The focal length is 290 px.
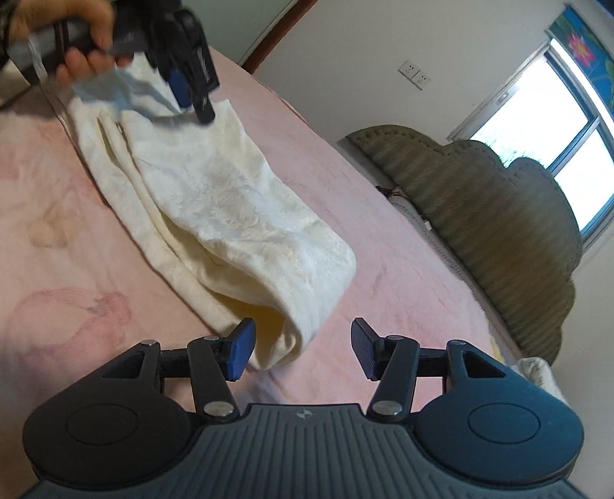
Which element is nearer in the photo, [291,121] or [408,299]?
[408,299]

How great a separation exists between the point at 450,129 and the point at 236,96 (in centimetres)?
122.6

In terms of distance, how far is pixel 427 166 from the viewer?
1.333 m

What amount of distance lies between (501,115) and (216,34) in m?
1.552

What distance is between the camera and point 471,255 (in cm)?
140.6

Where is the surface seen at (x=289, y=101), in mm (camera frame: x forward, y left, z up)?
(1491, 96, 918)

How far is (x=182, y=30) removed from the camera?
0.156 meters

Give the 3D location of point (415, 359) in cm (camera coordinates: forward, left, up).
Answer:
(8.0, -3.3, -3.0)

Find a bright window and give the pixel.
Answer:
(557, 115)

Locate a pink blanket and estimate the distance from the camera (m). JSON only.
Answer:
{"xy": [77, 269], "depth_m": 0.119}

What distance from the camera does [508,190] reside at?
1221 millimetres

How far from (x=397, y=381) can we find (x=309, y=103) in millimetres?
1665

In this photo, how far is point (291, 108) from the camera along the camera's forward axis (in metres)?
0.742

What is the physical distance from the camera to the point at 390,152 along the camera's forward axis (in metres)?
1.372

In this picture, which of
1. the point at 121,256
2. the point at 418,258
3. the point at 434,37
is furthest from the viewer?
the point at 434,37

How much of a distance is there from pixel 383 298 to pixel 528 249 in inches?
57.95

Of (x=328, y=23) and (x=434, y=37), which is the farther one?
(x=328, y=23)

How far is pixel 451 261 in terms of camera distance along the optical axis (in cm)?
136.5

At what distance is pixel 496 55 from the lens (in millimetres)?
1018
